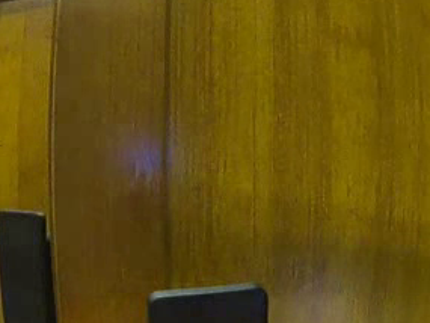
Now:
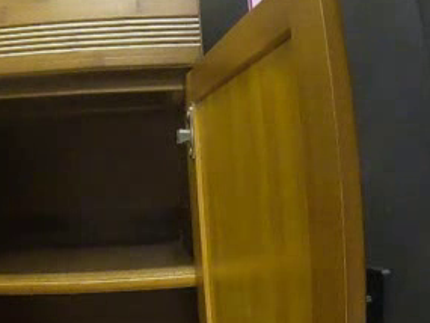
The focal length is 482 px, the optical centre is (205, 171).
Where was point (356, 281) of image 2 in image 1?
moved
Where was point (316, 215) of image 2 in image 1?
moved
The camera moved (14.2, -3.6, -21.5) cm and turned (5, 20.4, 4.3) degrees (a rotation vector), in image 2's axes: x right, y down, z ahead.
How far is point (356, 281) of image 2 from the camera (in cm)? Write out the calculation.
Same point in image 1: it moved, so can't triangulate
Depth by eye ≈ 19.9 cm
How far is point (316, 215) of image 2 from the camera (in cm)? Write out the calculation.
Same point in image 1: it moved, so can't triangulate
Depth by eye ≈ 22.6 cm
